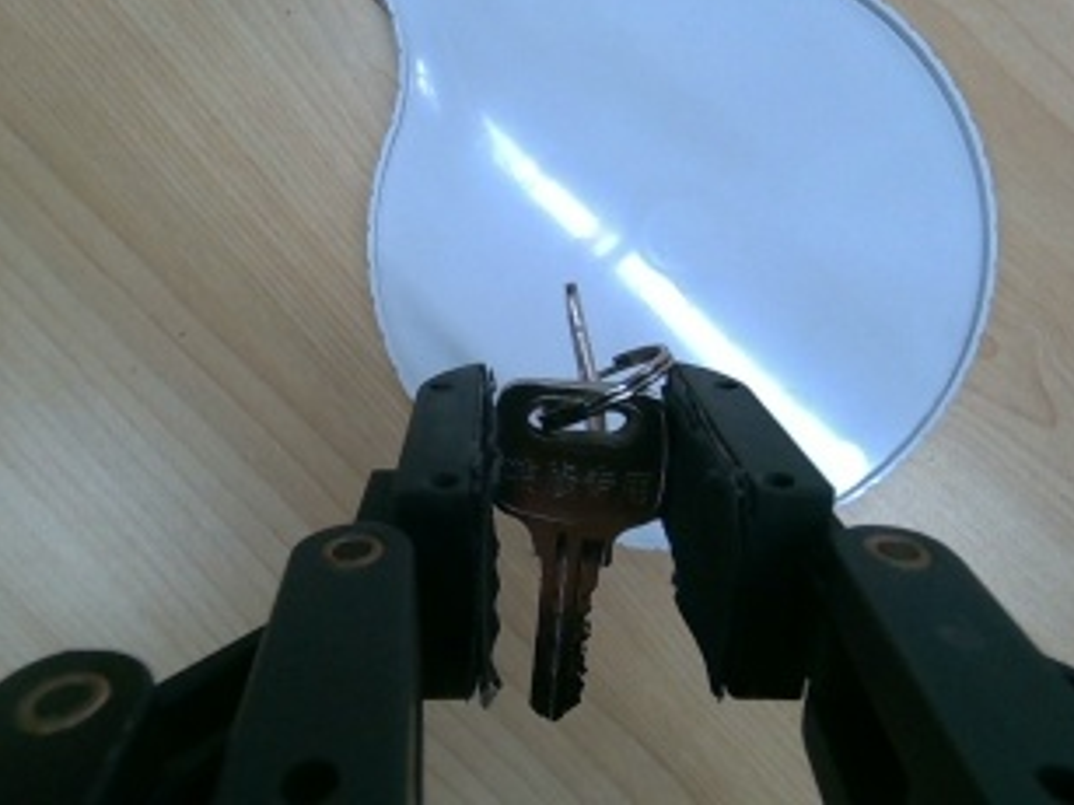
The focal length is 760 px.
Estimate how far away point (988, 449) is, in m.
0.213
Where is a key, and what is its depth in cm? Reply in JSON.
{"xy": [578, 488], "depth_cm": 10.0}
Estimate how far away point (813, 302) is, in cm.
20.9
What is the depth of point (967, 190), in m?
0.207
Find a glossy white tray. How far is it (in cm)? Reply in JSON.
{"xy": [680, 138], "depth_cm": 21.3}
